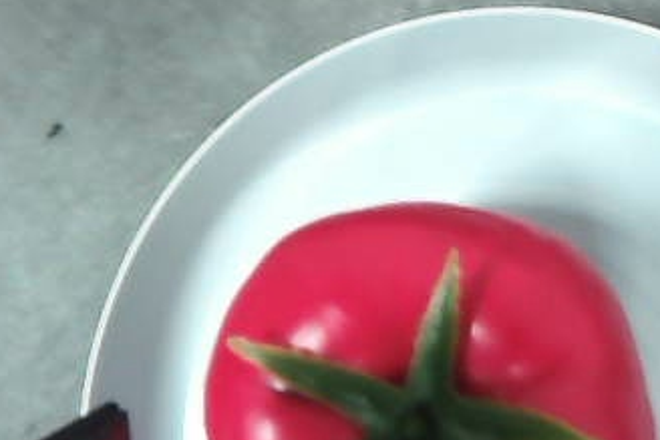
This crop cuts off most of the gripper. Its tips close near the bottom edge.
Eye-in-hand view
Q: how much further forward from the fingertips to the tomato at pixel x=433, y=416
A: Projected onto the approach axis, the distance from the fingertips to the tomato at pixel x=433, y=416 comes to 17mm.
